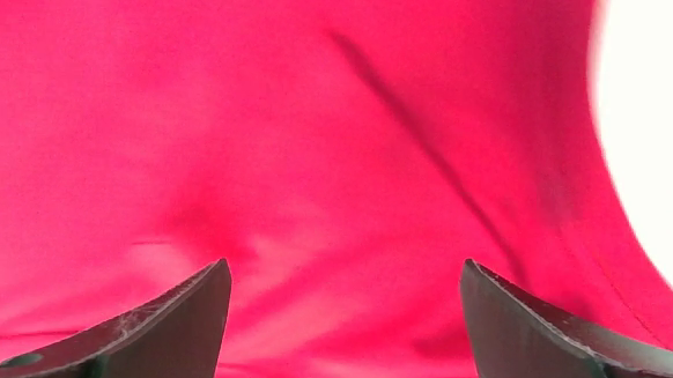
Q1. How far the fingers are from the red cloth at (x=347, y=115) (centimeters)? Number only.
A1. 7.4

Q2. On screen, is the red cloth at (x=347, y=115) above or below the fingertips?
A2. above

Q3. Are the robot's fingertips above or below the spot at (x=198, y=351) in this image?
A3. above

